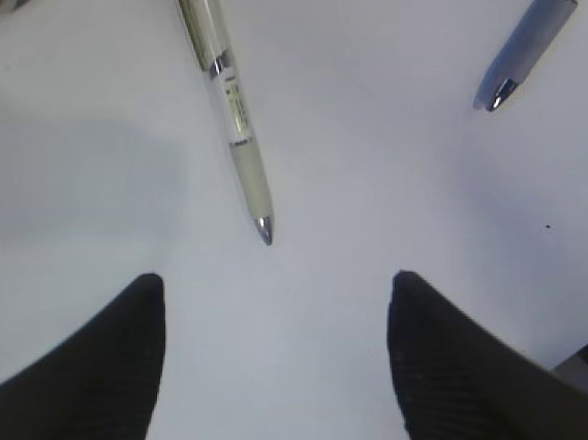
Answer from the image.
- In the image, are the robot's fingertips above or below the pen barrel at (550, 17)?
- Below
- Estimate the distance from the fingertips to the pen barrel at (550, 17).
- Approximately 184 mm
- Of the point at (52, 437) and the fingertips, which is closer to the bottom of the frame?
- The point at (52, 437)
